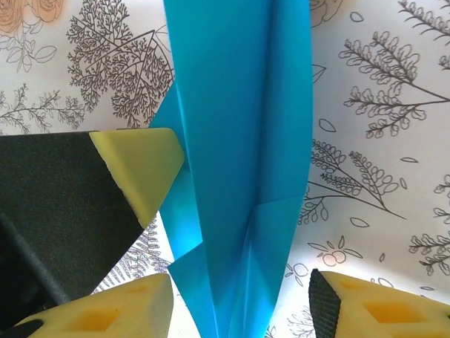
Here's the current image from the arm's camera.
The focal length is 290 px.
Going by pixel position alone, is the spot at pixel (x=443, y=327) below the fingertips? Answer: Yes.
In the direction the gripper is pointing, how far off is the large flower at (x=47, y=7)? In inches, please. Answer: About 4.6 inches, forward only.
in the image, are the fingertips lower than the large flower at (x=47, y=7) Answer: Yes.
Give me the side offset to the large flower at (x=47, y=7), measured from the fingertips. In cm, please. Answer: Just about 10.9 centimetres to the left.
